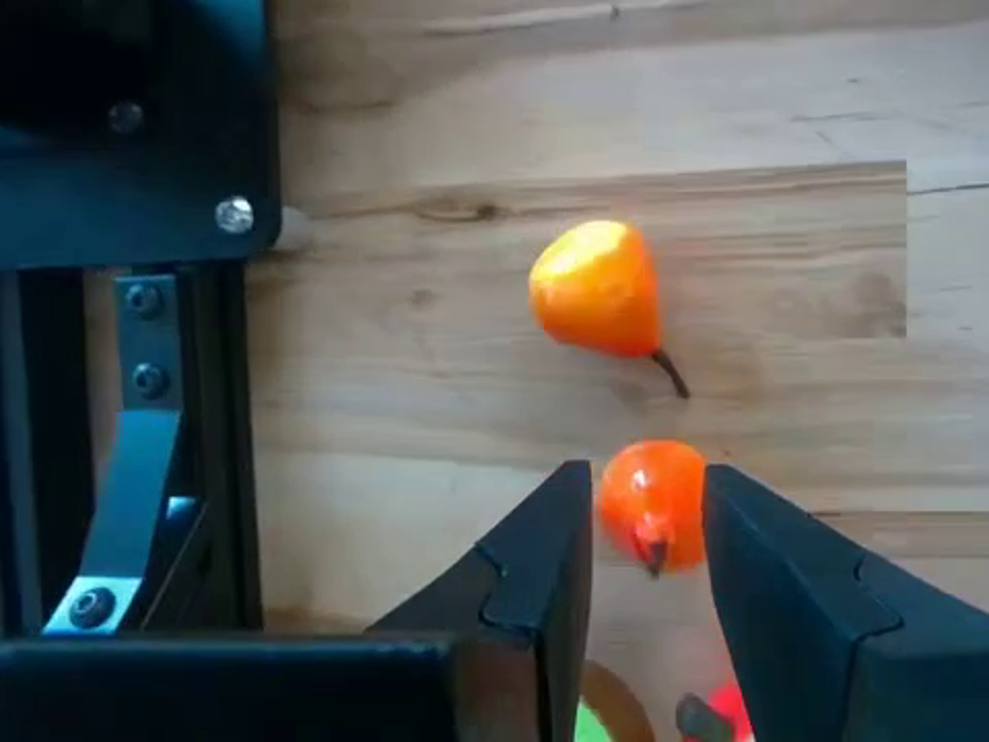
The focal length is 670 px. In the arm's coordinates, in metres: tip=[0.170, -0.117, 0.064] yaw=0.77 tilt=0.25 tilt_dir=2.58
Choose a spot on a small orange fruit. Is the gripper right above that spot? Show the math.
Small orange fruit: pixel (650, 501)
Spot straight below the gripper: (637, 421)
Error right in the image ~ 0.002 m
Error up in the image ~ -0.015 m
Image right, in the arm's axes = (cos(yaw), sin(yaw)) = (cos(0.77), sin(0.77)) = (0.718, 0.696)
Image up, in the arm's axes = (-sin(yaw), cos(yaw)) = (-0.696, 0.718)
Move = error right * image right + error up * image up = 0.002 * (0.718, 0.696) + (-0.015) * (-0.696, 0.718) = (0.012, -0.009) m
Target = tip + move = (0.170, -0.117) + (0.012, -0.009) = (0.182, -0.126) m
Distance to move = sqrt(0.012**2 + (-0.009)**2) = 0.015 m
Lined up (within 0.02 m)? 0.015 < 0.02, so yes
